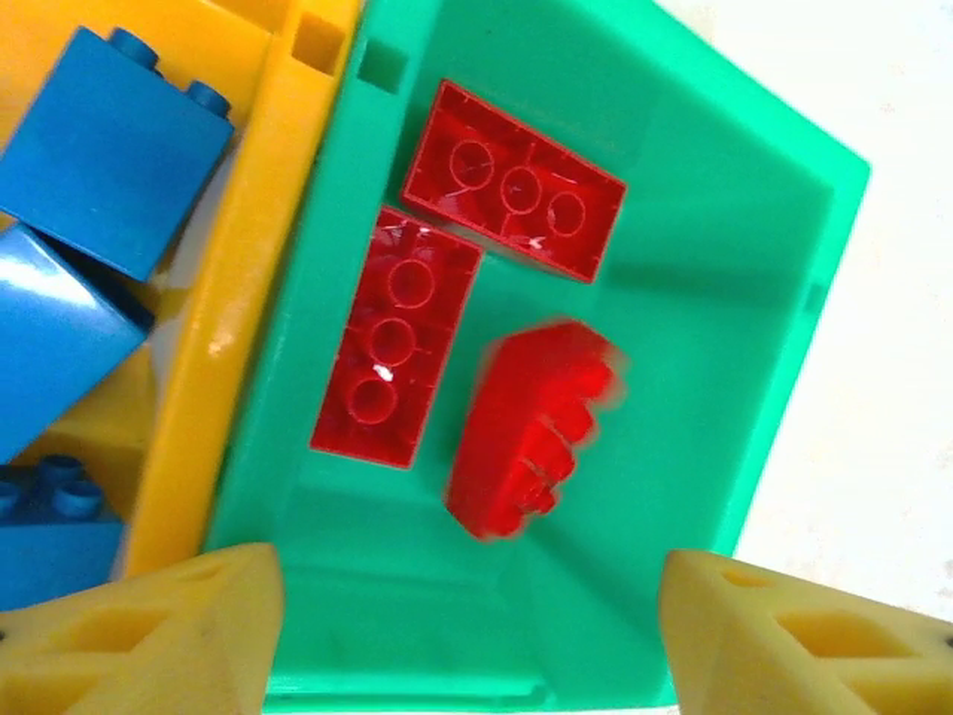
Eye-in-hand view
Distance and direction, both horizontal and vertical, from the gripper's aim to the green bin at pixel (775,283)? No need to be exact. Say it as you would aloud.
right by seventy-four millimetres, up by twenty-seven millimetres
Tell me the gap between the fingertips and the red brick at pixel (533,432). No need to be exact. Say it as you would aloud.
sixty-two millimetres
